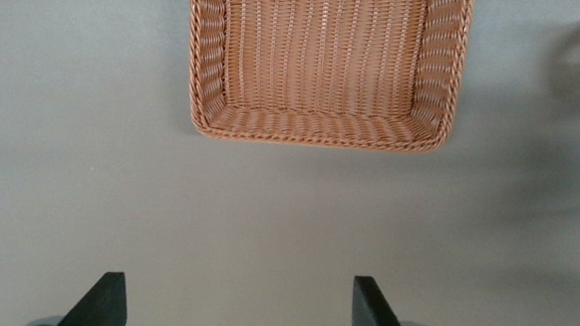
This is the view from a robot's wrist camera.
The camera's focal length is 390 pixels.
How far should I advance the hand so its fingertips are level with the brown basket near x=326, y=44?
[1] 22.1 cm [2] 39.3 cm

2

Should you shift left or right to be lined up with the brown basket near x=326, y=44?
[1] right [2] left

1

